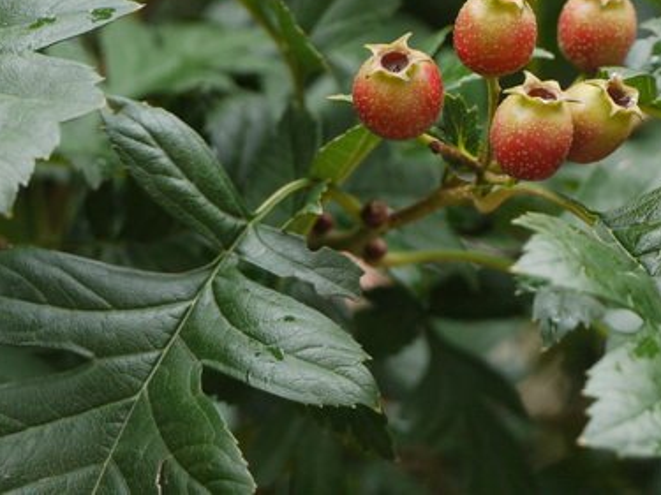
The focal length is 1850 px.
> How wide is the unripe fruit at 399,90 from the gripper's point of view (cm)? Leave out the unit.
1.4
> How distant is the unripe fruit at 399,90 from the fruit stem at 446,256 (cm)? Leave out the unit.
4.3
